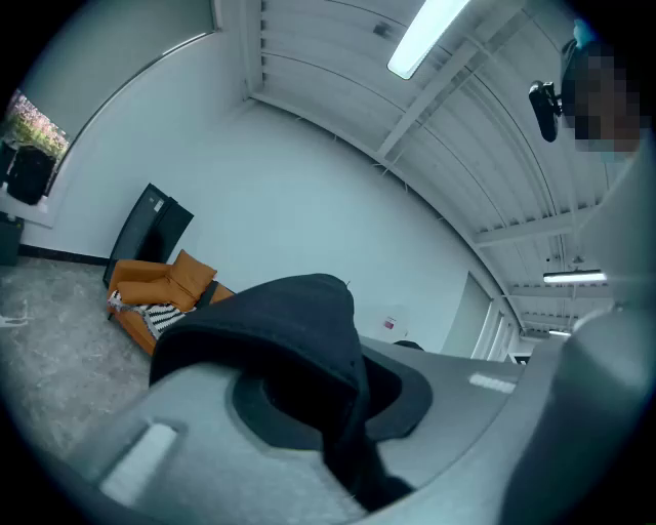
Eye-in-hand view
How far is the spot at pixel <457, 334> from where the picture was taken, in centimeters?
roughly 189.5 cm
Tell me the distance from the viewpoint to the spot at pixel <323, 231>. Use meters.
roughly 1.533 m
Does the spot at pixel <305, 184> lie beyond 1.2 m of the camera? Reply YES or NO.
YES
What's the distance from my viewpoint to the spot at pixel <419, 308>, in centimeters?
roughly 173.0 cm
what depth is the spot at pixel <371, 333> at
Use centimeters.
roughly 154.8 cm
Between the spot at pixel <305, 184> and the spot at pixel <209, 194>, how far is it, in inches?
roughly 40.2 in
